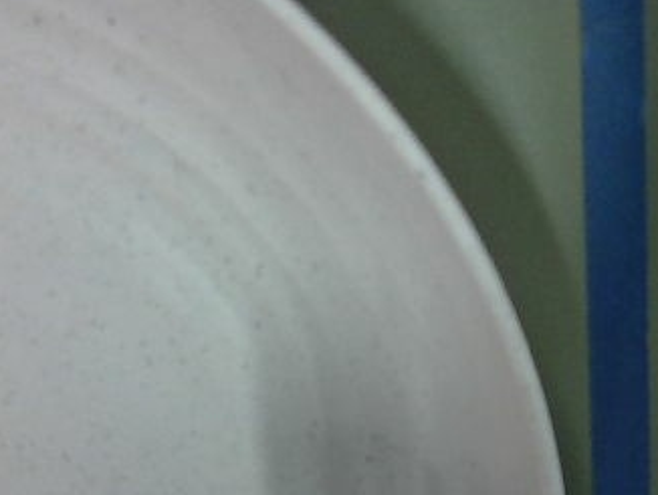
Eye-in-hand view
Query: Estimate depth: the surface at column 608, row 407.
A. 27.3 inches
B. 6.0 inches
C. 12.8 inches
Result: B.
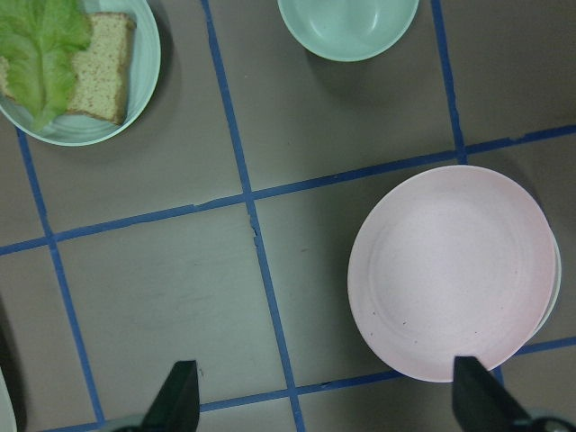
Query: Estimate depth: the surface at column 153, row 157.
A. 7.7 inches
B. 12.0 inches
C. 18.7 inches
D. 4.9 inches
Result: C.
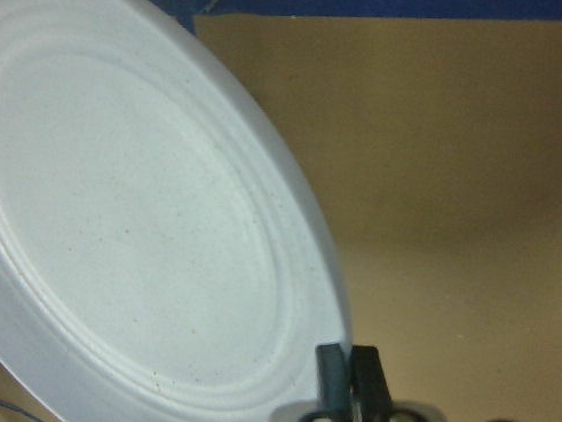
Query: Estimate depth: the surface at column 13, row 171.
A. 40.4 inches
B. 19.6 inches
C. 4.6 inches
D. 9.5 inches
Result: D.
